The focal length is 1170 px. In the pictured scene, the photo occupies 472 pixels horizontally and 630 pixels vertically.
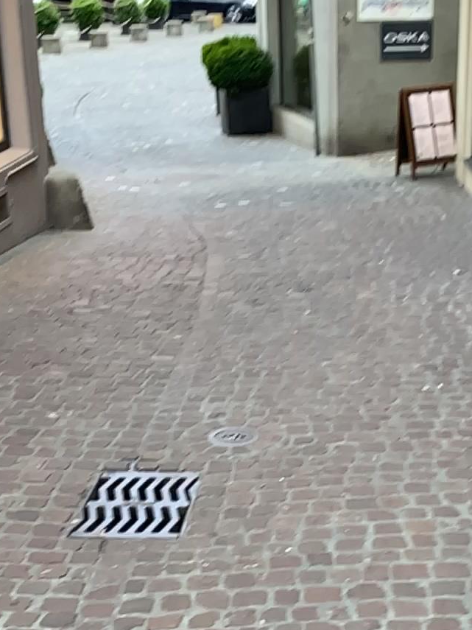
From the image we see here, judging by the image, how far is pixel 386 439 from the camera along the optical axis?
4.63m

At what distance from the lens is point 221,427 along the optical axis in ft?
15.9

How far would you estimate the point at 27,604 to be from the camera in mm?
3376

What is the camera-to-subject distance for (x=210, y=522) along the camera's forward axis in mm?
3959

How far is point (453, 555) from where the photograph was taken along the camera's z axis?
358 cm

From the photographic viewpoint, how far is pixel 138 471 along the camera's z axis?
14.5ft
